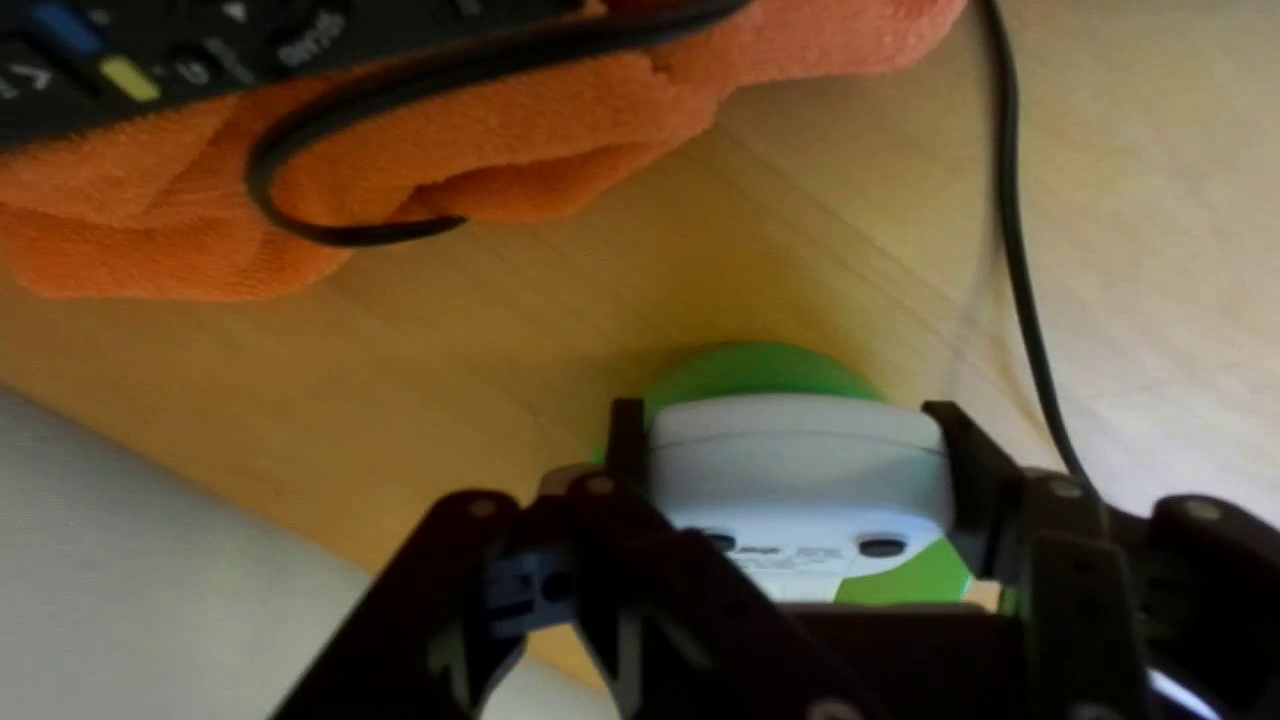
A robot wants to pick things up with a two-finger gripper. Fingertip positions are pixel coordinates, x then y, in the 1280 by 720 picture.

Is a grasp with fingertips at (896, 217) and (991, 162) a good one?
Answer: No

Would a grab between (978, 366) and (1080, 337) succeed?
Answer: Yes

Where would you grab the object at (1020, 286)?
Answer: [[977, 345], [1073, 317]]

